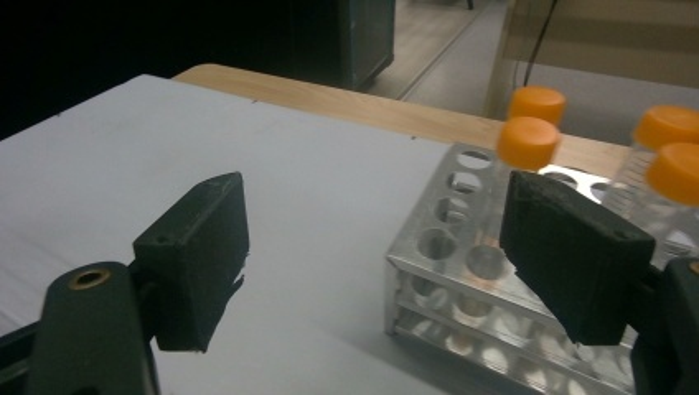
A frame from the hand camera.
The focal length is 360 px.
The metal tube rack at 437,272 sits 15 cm from the camera.
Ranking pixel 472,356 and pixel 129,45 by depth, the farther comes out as pixel 129,45.
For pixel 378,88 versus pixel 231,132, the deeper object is pixel 378,88.
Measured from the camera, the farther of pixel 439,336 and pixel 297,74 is pixel 297,74.
